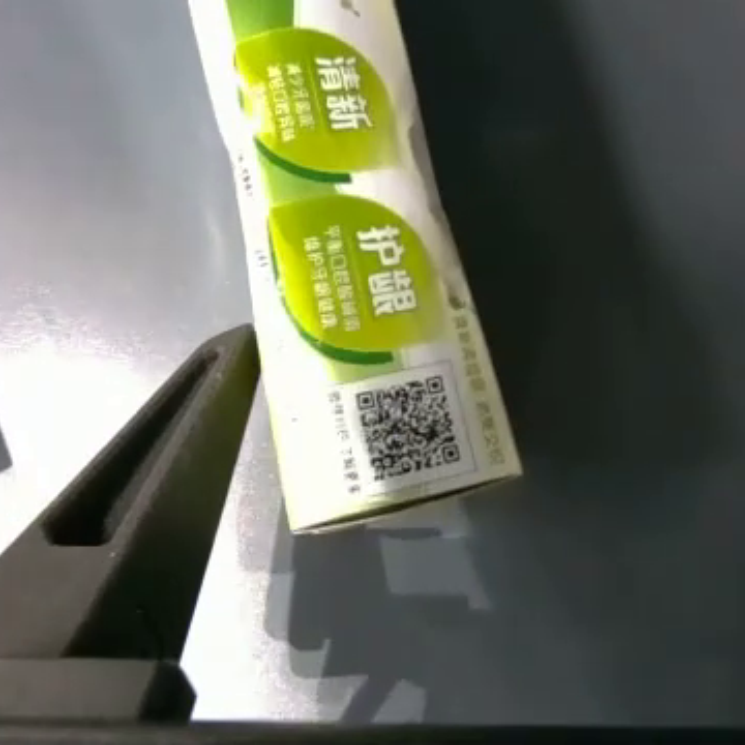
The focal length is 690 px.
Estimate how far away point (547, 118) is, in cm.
19.1
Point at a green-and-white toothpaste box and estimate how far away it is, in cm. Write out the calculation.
Position in the image: (381, 390)
Edges: (248, 267), (448, 229)
Span in pixels = √((448 - 248)² + (267 - 229)²) = 204 px
Actual span ≈ 3.4 cm
Depth = focal length · actual span / span in pixels = 690 · 3.4 / 204 = 11.5 cm
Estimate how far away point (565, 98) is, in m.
0.19
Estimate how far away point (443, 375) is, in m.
0.11
